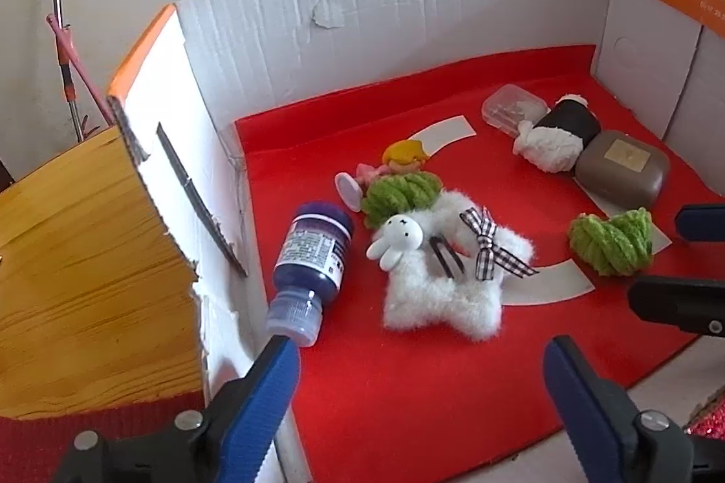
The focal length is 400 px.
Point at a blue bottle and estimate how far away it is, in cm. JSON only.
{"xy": [310, 266], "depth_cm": 14.6}
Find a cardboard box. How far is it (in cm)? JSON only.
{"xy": [256, 43], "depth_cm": 17.8}
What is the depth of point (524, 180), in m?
0.209
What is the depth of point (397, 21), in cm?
20.2
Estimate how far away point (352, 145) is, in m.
0.226
